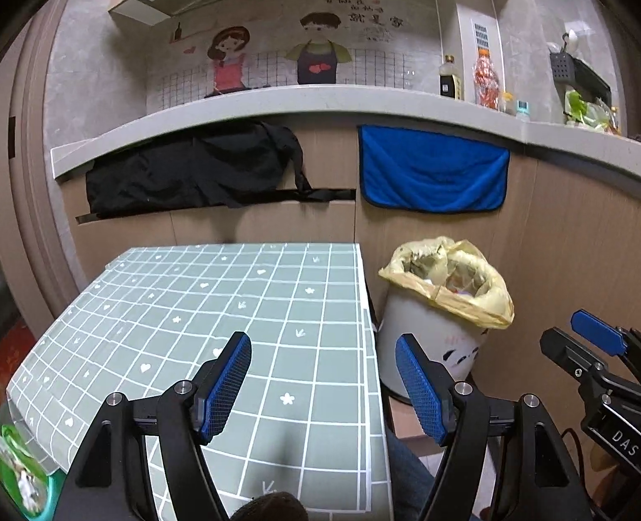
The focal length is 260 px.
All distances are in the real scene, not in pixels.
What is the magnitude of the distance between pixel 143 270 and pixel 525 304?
2.922 ft

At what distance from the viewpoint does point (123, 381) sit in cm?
22.0

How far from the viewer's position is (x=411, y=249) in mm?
515

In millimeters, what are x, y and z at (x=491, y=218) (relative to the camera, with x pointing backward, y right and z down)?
(-517, 414, -104)

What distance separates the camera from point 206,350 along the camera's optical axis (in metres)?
0.28

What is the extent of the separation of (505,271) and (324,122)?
0.57 m

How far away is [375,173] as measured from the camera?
1.570 feet

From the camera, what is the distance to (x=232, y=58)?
79.9 cm

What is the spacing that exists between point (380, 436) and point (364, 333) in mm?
142

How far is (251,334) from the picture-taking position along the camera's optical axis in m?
0.31

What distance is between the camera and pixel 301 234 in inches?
21.91

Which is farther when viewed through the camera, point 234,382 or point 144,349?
point 144,349

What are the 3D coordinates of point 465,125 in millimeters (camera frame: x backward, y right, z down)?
(-407, 295, -278)

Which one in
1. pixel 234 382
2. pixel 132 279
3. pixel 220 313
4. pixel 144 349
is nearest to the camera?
pixel 234 382

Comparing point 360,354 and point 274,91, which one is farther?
point 274,91

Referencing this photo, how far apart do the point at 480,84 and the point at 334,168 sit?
62.4 centimetres

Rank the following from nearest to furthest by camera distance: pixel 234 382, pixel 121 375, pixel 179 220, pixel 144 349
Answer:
pixel 234 382, pixel 121 375, pixel 144 349, pixel 179 220

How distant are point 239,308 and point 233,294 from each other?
0.04 metres

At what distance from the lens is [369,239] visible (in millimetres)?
555

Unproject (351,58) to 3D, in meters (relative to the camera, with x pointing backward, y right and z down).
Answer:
(-0.804, 0.126, -0.830)

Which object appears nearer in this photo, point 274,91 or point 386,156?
point 274,91

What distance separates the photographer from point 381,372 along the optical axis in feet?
1.69

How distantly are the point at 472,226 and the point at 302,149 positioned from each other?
0.42m
